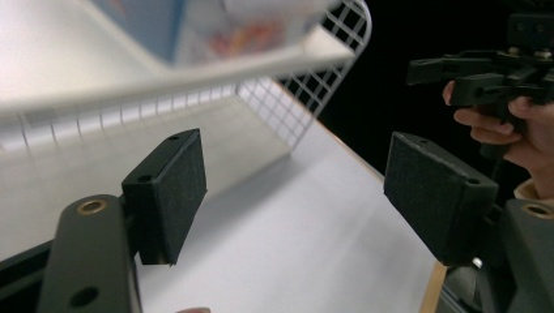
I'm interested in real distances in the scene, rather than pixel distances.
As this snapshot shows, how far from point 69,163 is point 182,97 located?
216 millimetres

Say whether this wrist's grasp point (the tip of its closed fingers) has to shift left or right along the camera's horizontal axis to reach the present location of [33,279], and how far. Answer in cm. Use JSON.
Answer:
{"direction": "left", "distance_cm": 5.6}

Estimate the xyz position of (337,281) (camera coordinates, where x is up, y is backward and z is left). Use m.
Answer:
(-0.164, -0.369, -0.081)

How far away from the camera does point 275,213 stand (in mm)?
402

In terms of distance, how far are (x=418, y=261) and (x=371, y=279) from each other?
0.411 feet

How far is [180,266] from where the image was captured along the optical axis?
0.296 metres

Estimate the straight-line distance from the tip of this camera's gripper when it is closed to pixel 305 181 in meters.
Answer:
0.371

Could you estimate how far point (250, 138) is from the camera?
1.617ft

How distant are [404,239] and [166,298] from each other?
0.396 m

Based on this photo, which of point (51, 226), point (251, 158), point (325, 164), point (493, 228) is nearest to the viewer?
point (493, 228)

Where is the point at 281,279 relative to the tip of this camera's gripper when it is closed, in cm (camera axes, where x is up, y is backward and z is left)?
(-14.1, -22.3, 0.4)

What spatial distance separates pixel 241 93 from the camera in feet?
1.899

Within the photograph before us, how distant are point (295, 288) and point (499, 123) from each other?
0.293 metres

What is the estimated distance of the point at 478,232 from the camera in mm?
76

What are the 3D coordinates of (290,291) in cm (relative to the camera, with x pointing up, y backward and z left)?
(-15.9, -33.0, -1.8)

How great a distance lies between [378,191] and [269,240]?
11.38 inches

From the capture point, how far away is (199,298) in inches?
11.13

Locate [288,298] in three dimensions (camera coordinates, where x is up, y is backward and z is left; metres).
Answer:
(-0.163, -0.323, -0.014)

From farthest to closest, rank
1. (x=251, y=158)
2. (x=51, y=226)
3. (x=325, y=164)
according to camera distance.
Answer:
1. (x=325, y=164)
2. (x=251, y=158)
3. (x=51, y=226)

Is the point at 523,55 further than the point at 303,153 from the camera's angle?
No

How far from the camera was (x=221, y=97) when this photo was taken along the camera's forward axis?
54.2 centimetres

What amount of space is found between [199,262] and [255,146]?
226mm

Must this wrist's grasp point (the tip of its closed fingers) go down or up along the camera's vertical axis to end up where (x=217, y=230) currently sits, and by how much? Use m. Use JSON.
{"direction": "down", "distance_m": 0.084}

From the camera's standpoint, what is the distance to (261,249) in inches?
13.85

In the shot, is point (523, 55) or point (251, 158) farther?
point (251, 158)

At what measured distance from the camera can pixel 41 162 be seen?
30.3 centimetres

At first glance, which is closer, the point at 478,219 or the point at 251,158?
the point at 478,219
